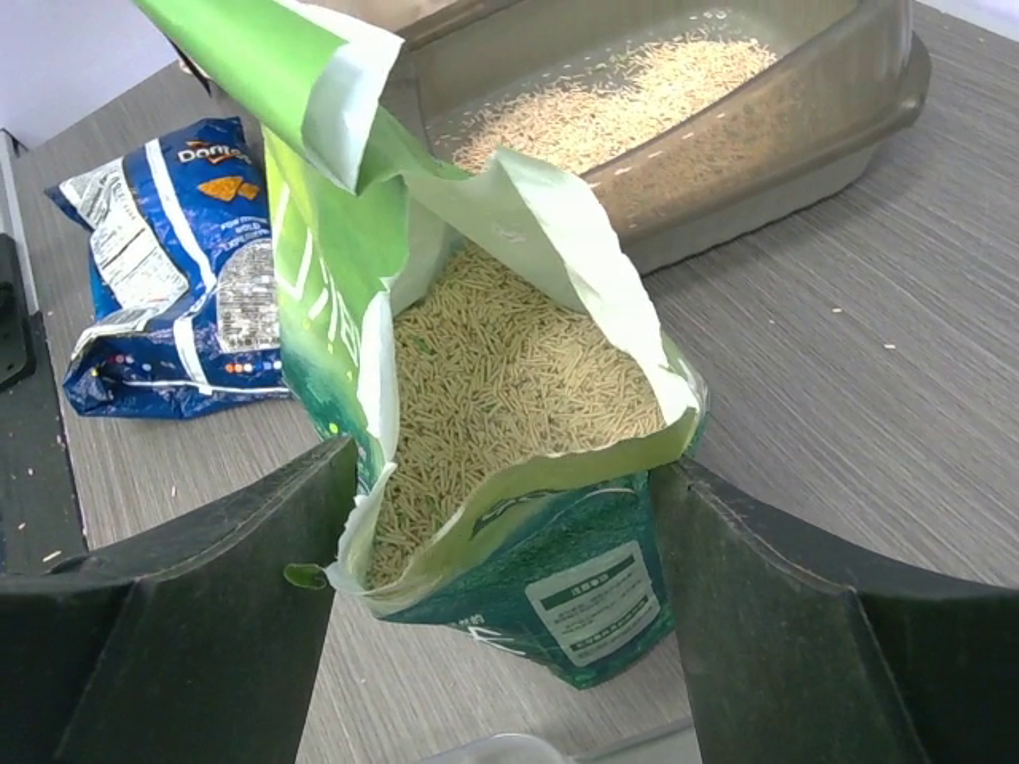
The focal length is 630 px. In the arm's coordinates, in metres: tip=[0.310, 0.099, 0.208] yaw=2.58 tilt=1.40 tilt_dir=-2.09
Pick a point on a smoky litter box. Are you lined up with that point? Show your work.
Smoky litter box: pixel (709, 120)
Going straight down, the gripper lands at: (590, 606)
Gap right in the picture ≈ 0.084 m
Gap up in the picture ≈ 0.214 m
Picture right, in the arm's axes = (cos(yaw), sin(yaw)) = (cos(2.58), sin(2.58)) = (-0.846, 0.533)
Picture up, in the arm's axes = (-sin(yaw), cos(yaw)) = (-0.533, -0.846)
Move = gap right × picture right + gap up × picture up = 0.084 × (-0.846, 0.533) + 0.214 × (-0.533, -0.846) = (-0.185, -0.136) m
Goal = tip + move = (0.310, 0.099) + (-0.185, -0.136) = (0.125, -0.037) m
Distance to move = √((-0.185)² + (-0.136)²) = 0.230 m
Lined up (within 0.02 m)? 0.230 ≥ 0.02, so no
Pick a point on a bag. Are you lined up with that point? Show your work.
Bag: pixel (182, 341)
Going straight down, the gripper lands at: (590, 606)
Gap right in the picture ≈ -0.252 m
Gap up in the picture ≈ 0.164 m
Picture right, in the arm's axes = (cos(yaw), sin(yaw)) = (cos(2.58), sin(2.58)) = (-0.846, 0.533)
Picture up, in the arm's axes = (-sin(yaw), cos(yaw)) = (-0.533, -0.846)
Move = gap right × picture right + gap up × picture up = -0.252 × (-0.846, 0.533) + 0.164 × (-0.533, -0.846) = (0.126, -0.273) m
Goal = tip + move = (0.310, 0.099) + (0.126, -0.273) = (0.436, -0.174) m
Distance to move = √(0.126² + (-0.273)²) = 0.301 m
Lined up (within 0.02 m)? 0.301 ≥ 0.02, so no
